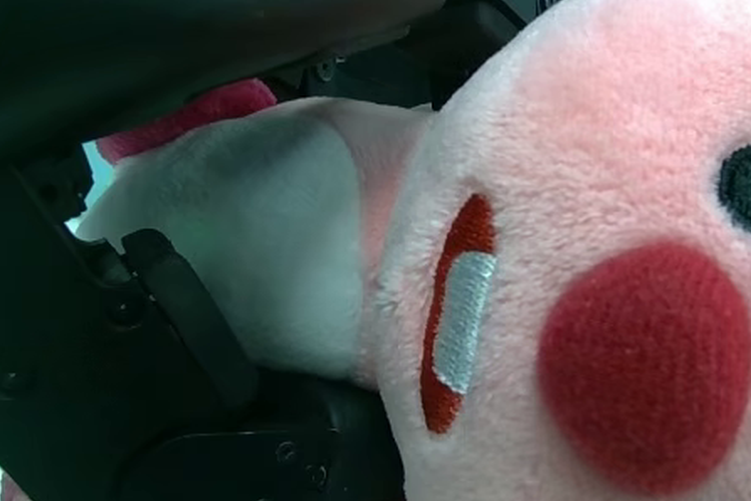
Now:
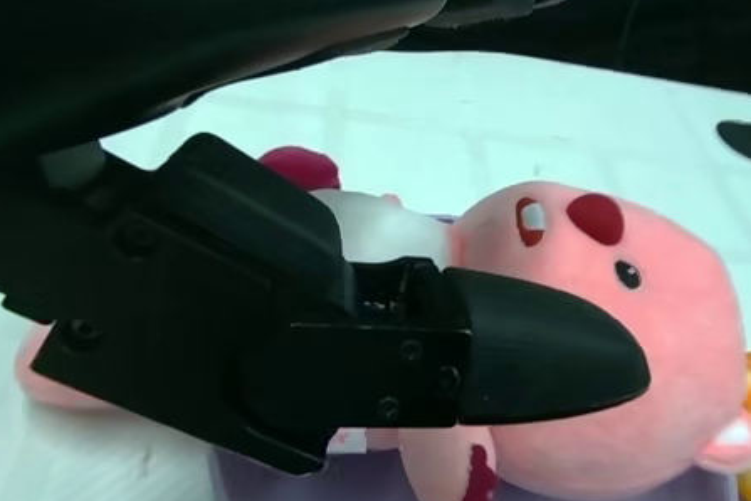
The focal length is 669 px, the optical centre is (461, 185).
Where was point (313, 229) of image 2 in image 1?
on the gripper
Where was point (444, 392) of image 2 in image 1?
on the gripper
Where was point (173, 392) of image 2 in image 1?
on the gripper
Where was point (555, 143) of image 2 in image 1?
hidden
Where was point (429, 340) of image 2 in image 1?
on the gripper
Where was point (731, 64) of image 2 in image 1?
out of view
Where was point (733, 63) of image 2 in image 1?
out of view
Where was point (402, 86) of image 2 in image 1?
hidden
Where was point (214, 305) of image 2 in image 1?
on the gripper
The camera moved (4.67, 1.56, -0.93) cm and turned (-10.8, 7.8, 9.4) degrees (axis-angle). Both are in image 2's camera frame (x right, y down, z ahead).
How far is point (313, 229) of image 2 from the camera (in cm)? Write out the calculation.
Match in image 1: it moves with the camera, so can't triangulate
Depth by eye ≈ 11.8 cm
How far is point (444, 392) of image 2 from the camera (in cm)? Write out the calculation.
Match in image 1: it moves with the camera, so can't triangulate
Depth by eye ≈ 11.0 cm
